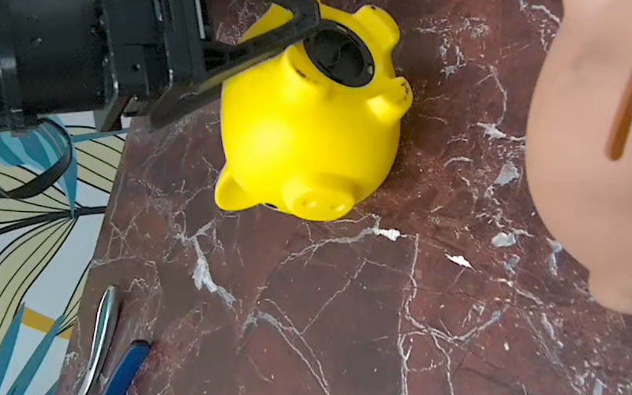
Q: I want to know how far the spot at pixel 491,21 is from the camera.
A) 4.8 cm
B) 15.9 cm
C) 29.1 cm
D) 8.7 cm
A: C) 29.1 cm
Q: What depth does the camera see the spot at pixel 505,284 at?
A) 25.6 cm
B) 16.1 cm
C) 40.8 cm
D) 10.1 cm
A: A) 25.6 cm
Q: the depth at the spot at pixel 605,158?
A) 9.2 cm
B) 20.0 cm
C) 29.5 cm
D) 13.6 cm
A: D) 13.6 cm
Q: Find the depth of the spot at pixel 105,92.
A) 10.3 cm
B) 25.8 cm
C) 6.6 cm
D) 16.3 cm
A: B) 25.8 cm
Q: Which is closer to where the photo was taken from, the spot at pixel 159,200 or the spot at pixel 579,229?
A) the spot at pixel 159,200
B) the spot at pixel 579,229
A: B) the spot at pixel 579,229
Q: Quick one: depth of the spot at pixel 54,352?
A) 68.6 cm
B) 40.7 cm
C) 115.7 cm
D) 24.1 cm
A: A) 68.6 cm
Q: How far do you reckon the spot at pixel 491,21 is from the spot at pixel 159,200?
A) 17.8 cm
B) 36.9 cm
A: B) 36.9 cm
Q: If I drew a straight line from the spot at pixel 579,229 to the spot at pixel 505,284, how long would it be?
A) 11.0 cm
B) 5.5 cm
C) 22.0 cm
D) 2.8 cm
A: A) 11.0 cm
